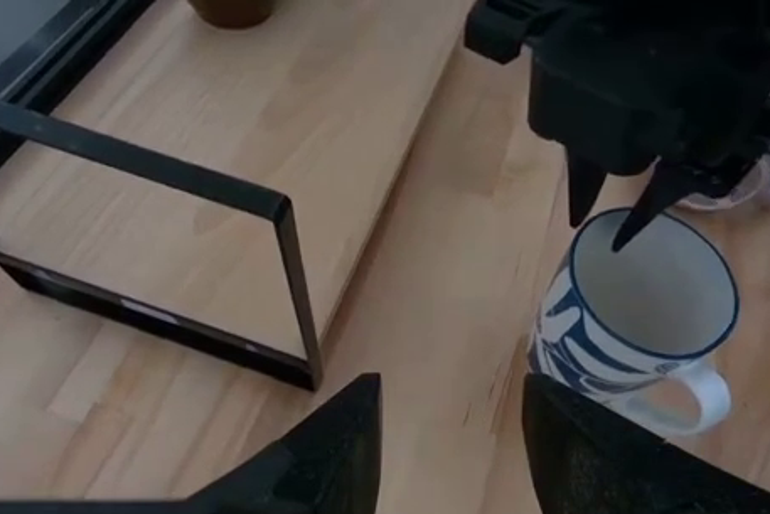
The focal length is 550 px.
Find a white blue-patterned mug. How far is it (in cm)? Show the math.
Pixel: (637, 314)
Endpoints: (559, 272), (713, 348)
Apparent size = sqrt((713 - 559)**2 + (348 - 272)**2) = 172 px
Actual size ~ 7.7 cm
Distance from the camera = focal length * actual size / apparent size = 550 * 7.7 / 172 = 24.6 cm
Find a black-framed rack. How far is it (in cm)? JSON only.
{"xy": [16, 120], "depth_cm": 18.0}
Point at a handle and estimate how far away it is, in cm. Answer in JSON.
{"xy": [698, 376], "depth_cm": 25.2}
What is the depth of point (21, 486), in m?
0.292
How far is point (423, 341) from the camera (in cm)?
35.5
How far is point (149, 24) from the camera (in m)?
0.472
